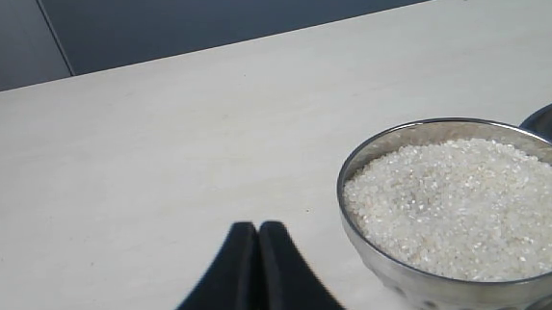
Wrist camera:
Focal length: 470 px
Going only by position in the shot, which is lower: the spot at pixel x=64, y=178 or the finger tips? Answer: The finger tips.
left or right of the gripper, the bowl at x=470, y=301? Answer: Right.
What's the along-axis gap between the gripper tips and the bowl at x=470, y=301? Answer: 8.4 centimetres.
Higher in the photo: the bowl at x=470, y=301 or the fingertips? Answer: The fingertips.
